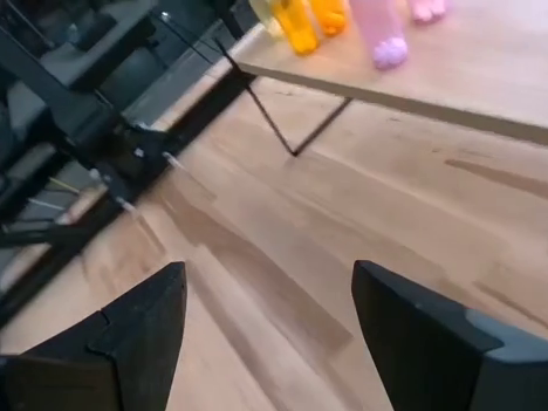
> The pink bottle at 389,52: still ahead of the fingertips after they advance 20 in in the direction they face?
No.
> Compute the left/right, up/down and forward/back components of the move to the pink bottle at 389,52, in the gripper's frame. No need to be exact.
The TCP reaches the pink bottle at 389,52 after a tool-frame translation of 9 cm right, 7 cm up and 17 cm forward.
